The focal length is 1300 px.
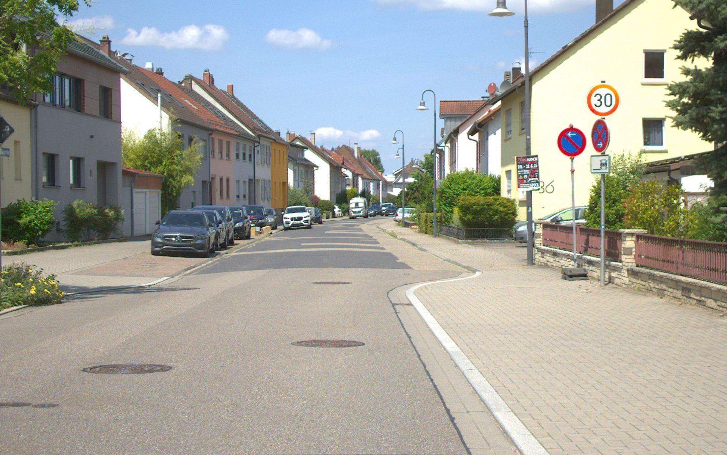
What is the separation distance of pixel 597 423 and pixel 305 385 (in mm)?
2994

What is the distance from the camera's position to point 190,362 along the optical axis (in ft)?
41.7

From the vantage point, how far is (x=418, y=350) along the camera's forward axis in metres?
13.9

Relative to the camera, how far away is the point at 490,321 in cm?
1710

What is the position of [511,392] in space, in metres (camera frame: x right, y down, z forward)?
(1.25, 1.40, 10.76)

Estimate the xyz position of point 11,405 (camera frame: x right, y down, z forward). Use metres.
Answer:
(-2.68, 1.39, 9.96)

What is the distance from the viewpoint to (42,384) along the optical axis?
10992mm

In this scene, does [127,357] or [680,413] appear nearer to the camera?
[680,413]

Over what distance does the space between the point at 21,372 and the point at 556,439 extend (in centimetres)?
555

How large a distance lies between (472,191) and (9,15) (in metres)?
41.8

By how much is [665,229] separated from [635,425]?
52.5ft

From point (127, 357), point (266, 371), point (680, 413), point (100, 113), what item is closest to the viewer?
point (680, 413)

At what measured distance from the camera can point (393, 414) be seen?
9.68 metres

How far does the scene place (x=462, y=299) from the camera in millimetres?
21086

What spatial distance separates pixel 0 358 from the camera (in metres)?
13.1

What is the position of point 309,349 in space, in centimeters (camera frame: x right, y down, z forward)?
(-56, 136, 1406)

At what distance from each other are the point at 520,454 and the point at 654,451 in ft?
2.71

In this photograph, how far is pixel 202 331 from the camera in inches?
623

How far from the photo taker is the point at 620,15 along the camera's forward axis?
52195mm

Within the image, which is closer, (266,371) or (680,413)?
(680,413)

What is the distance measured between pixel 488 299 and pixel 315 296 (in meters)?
3.02

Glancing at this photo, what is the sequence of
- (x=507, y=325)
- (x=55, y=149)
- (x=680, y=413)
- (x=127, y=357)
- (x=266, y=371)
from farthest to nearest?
(x=55, y=149) > (x=507, y=325) > (x=127, y=357) > (x=266, y=371) > (x=680, y=413)
